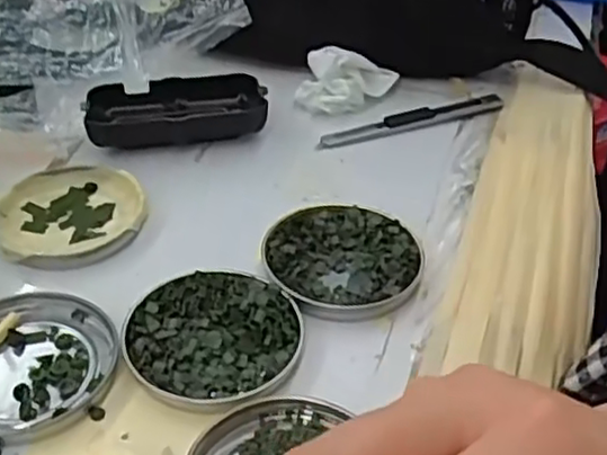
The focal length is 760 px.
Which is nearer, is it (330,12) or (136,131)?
(136,131)

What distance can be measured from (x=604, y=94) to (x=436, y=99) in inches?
4.48

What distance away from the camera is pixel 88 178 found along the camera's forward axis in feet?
1.429

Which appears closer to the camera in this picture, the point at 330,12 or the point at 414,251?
the point at 414,251

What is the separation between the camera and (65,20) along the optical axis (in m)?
0.539

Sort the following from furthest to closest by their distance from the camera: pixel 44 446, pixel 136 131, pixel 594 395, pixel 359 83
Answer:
pixel 359 83 → pixel 136 131 → pixel 44 446 → pixel 594 395

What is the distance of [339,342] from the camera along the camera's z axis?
347mm

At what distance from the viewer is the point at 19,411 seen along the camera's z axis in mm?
310

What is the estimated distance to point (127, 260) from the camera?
0.393 metres

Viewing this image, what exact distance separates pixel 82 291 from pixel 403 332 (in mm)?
159

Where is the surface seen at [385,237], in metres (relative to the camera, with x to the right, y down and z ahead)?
(0.042, 0.005, 0.394)

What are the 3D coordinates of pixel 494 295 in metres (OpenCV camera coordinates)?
(0.091, 0.032, 0.366)

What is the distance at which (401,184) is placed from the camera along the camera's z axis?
1.629ft

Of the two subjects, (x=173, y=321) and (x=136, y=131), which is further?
(x=136, y=131)

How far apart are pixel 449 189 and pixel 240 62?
8.01 inches

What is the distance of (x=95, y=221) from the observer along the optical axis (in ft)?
1.351

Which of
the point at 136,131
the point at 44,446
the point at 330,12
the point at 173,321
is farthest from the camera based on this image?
the point at 330,12

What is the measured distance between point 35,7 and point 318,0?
220 mm

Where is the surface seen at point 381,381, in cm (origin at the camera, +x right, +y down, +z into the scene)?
(3.4, 6.7, 33.4)

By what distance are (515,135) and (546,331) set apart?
170mm

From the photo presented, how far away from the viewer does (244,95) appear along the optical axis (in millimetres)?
500

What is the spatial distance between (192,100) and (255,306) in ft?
0.647

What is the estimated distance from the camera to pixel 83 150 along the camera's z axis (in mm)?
460
